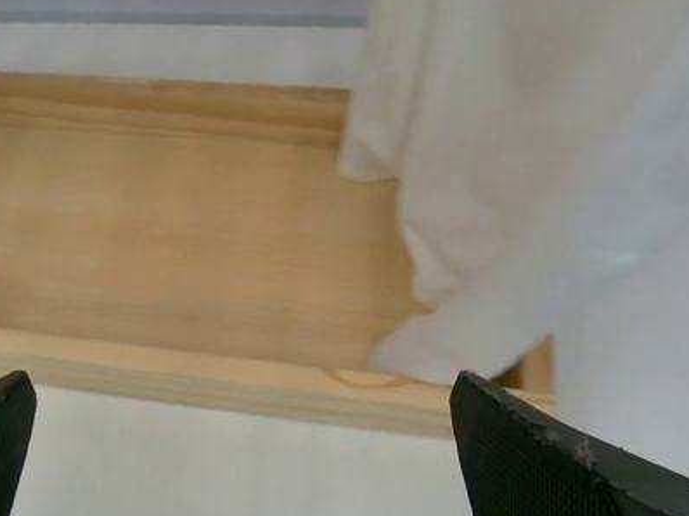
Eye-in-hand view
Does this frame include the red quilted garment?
no

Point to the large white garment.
585,97

